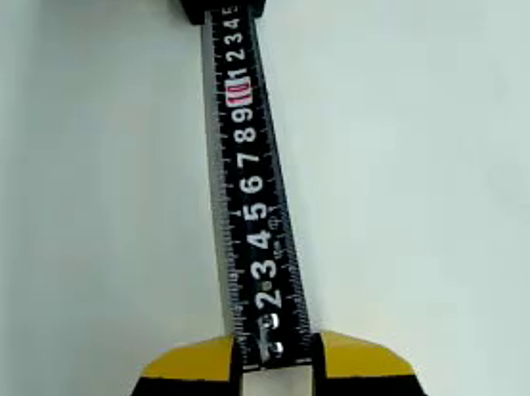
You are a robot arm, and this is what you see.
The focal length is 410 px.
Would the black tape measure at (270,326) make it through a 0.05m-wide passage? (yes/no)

Yes.

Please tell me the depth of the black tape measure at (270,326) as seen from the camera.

0.12m.

